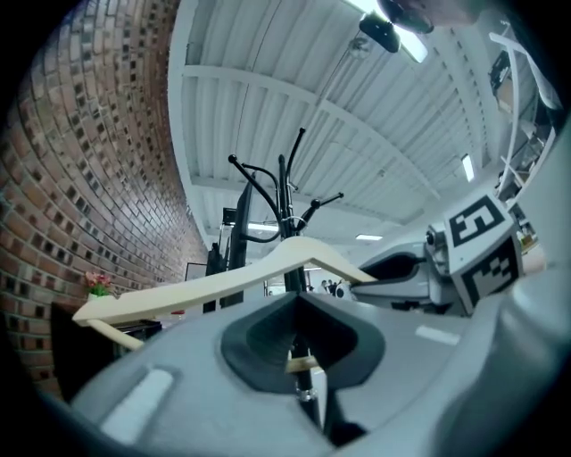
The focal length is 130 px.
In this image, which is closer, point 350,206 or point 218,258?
point 218,258

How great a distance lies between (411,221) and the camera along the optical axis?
3274 millimetres

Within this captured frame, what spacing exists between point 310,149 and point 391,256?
5.864 feet

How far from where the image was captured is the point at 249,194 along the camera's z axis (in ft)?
1.51

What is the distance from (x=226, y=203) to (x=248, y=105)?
1.66 m

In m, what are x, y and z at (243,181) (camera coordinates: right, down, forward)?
(-0.747, -0.702, 1.950)

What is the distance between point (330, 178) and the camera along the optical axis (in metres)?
2.07

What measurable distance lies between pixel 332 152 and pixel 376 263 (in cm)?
186.9

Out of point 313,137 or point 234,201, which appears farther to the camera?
point 234,201

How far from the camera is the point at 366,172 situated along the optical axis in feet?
6.45

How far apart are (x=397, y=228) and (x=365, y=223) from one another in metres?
1.36

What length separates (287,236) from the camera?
12.71 inches

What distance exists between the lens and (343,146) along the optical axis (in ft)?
5.16

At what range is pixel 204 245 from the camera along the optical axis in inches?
105.78

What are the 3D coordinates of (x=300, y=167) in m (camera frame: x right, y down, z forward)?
(0.125, -0.860, 1.839)

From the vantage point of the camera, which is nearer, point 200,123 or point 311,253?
point 311,253

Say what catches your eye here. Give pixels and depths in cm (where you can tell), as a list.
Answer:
- rack (285,197): 39.3 cm
- hanger (222,284)

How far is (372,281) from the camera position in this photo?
0.14 meters
